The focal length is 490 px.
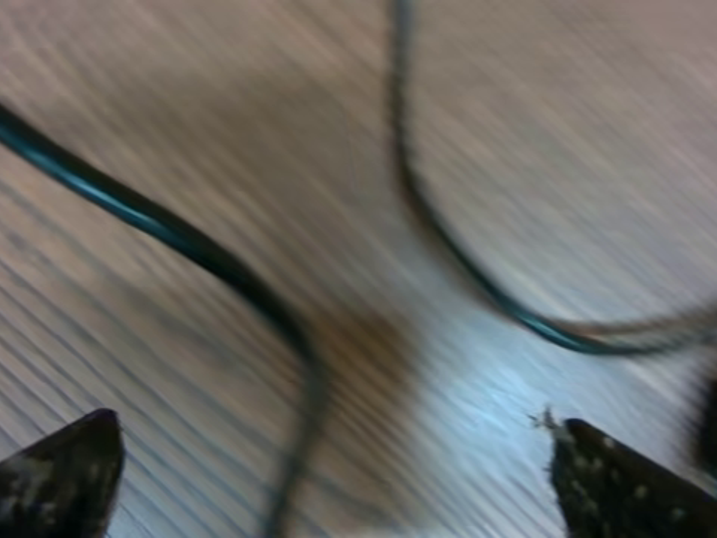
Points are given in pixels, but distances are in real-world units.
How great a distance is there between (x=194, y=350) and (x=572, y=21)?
0.544ft

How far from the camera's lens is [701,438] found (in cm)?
16.0

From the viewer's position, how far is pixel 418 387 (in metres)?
0.153

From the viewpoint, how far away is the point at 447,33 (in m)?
0.162

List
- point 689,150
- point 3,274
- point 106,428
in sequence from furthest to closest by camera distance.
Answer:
point 689,150 → point 3,274 → point 106,428

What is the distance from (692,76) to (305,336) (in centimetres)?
15.8

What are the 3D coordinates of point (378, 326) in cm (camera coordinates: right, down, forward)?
(0.6, 1.8, 15.3)

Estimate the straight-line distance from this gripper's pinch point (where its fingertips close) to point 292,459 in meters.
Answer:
0.061

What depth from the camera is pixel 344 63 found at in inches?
6.24

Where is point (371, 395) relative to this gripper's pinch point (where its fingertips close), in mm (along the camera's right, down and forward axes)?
(7, 6, 57)

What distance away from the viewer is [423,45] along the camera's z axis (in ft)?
0.528

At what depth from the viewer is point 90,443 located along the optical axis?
0.269 feet

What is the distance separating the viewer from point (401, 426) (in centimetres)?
15.2

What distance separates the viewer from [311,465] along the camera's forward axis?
0.149m

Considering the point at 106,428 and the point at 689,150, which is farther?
the point at 689,150

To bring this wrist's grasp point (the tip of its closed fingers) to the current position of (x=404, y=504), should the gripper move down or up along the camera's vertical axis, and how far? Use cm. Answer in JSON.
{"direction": "down", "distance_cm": 3.9}

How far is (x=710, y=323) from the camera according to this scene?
163 millimetres

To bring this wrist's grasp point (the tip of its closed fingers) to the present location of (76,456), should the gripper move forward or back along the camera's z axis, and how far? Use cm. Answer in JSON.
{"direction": "back", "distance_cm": 1.7}

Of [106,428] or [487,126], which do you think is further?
[487,126]

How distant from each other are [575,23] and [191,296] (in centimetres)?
15.7

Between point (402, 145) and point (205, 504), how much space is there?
128 millimetres

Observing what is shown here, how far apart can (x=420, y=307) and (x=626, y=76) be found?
106 mm

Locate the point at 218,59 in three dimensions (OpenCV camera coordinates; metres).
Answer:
(-0.045, -0.068, 0.155)

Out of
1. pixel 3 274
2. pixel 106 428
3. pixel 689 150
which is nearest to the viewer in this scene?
pixel 106 428

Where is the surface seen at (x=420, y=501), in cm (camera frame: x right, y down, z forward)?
(1.9, 7.2, 15.1)
